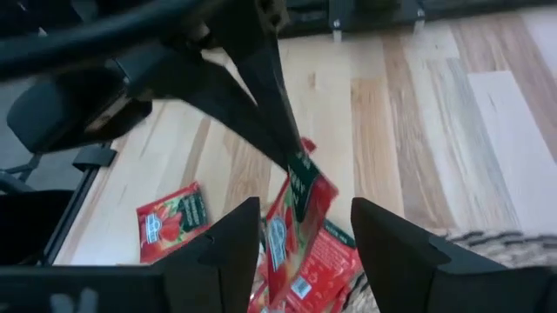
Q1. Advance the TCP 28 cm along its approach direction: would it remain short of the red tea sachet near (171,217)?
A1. No

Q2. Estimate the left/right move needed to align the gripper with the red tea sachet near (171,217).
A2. Left 12.6 cm

